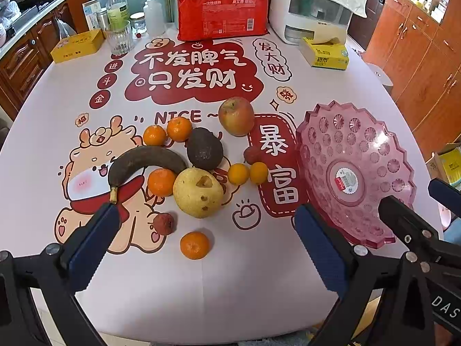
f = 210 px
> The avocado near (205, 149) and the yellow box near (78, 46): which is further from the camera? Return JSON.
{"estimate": "yellow box"}
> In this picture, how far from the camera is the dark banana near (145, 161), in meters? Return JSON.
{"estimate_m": 0.337}
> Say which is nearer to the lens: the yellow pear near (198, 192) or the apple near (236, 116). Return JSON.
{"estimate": "yellow pear"}
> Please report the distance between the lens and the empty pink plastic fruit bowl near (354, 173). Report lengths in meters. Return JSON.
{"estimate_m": 0.334}
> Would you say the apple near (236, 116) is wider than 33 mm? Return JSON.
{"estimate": true}
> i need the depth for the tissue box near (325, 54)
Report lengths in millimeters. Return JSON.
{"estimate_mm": 488}
